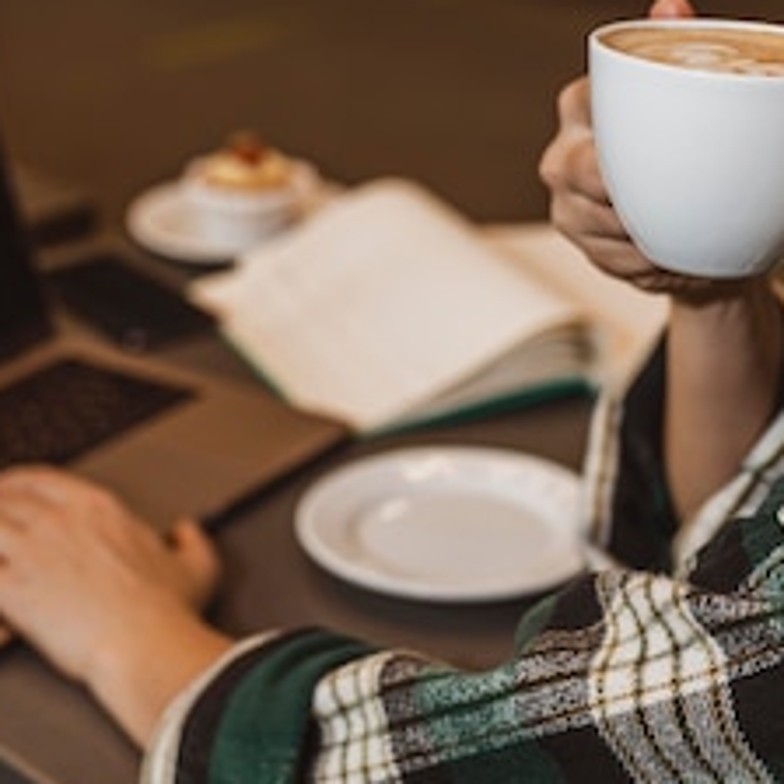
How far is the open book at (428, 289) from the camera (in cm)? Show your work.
Endpoints: (268, 381), (658, 298)
Actual span ≈ 23.5 cm
Span in the image = √((658 - 268)² + (381 - 298)²) = 399 px
Focal length ≈ 2310 px
Distance = focal length × actual span / span in the image = 2310 × 23.5 / 399 = 136.1 cm
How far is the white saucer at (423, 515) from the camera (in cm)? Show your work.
Endpoints: (293, 524), (584, 524)
Actual span ≈ 14.7 cm
Span in the image = 584 - 293 = 291 px
Distance = focal length × actual span / span in the image = 2310 × 14.7 / 291 = 116.7 cm
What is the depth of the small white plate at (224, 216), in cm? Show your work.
Endpoints: (127, 210), (298, 224)
Actual span ≈ 11.8 cm
Span in the image = √((298 - 127)² + (224 - 210)²) = 172 px
Distance = focal length × actual span / span in the image = 2310 × 11.8 / 172 = 158.5 cm
